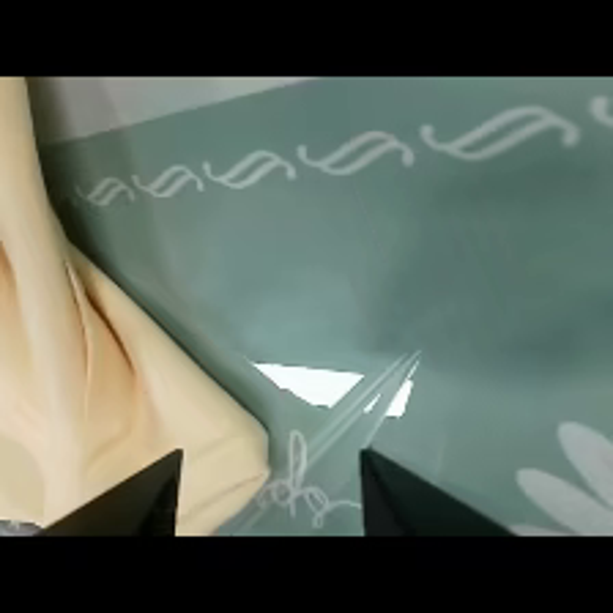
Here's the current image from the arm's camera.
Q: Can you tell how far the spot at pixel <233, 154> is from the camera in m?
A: 0.180
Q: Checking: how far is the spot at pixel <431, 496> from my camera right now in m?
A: 0.155
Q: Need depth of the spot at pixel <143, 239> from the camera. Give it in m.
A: 0.228
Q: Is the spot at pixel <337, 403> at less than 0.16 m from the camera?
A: nope
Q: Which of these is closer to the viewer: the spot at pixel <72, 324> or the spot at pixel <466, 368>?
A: spot at pixel <466, 368>
